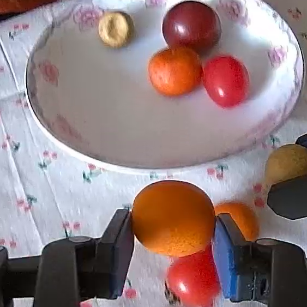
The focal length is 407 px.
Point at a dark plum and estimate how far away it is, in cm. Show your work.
Pixel: (191, 26)
Edges: (163, 19), (219, 32)
Apparent size = √((219 − 163)² + (32 − 19)²) = 57 px
Real size ≈ 4.0 cm
Depth = focal length × real size / apparent size = 407 × 4.0 / 57 = 28.6 cm
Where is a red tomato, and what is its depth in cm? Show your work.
Pixel: (225, 81)
Edges: (225, 55), (225, 108)
Apparent size = 108 − 55 = 53 px
Real size ≈ 3.3 cm
Depth = focal length × real size / apparent size = 407 × 3.3 / 53 = 25.3 cm
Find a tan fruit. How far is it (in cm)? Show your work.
Pixel: (115, 28)
Edges: (113, 48), (117, 11)
Apparent size = √((117 − 113)² + (48 − 11)²) = 37 px
Real size ≈ 2.8 cm
Depth = focal length × real size / apparent size = 407 × 2.8 / 37 = 30.8 cm
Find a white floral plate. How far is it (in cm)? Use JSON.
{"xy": [83, 124], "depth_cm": 25.2}
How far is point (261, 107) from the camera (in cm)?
25.5
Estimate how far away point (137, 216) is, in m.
0.147
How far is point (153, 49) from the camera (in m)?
0.302
